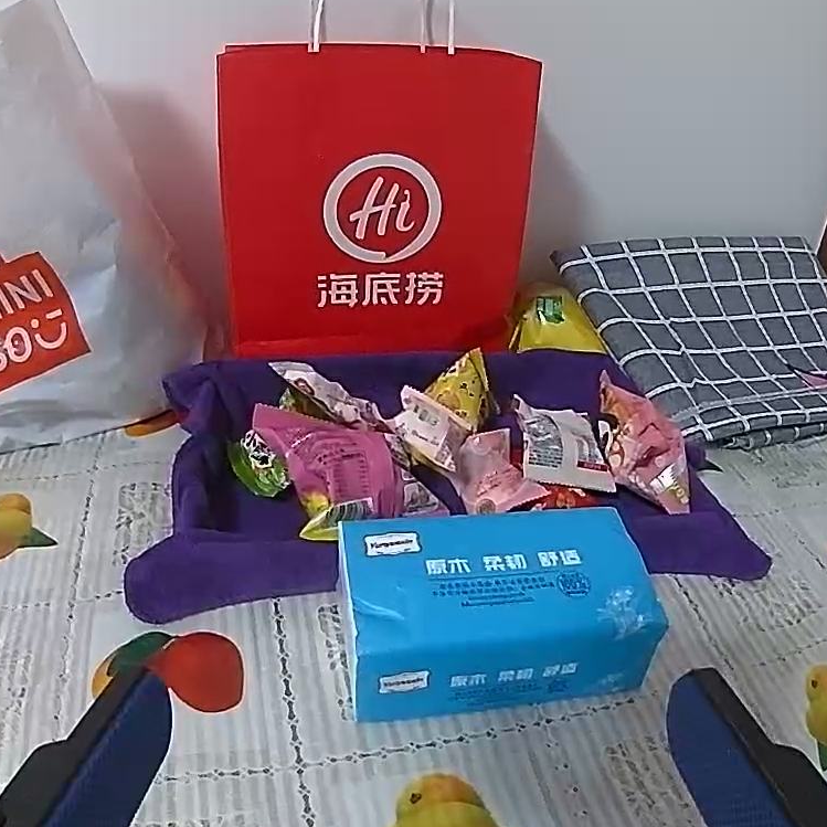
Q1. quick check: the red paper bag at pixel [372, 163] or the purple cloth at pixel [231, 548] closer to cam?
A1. purple cloth

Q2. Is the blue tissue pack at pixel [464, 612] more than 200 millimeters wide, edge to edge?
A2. No

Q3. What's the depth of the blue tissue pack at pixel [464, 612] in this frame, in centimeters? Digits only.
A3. 30.7

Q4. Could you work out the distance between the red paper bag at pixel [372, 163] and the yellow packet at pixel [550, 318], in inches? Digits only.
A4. 8.6

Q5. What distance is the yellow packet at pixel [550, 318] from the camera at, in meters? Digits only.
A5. 0.575

